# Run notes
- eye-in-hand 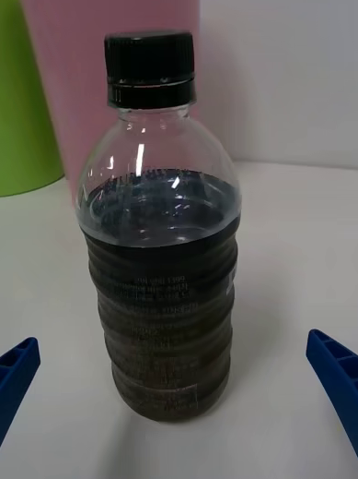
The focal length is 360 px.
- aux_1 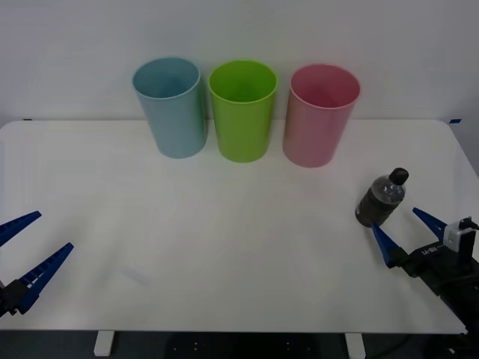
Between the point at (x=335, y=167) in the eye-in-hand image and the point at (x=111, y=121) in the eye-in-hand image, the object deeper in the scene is the point at (x=335, y=167) in the eye-in-hand image.
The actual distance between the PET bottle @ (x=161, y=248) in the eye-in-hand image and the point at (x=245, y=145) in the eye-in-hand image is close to 38.1 centimetres.
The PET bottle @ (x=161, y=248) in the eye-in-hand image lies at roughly 13.1 centimetres from the camera.
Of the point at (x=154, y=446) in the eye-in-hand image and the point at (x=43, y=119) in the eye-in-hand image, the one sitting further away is the point at (x=43, y=119) in the eye-in-hand image.
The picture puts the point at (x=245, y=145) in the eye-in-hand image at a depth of 47.9 centimetres.
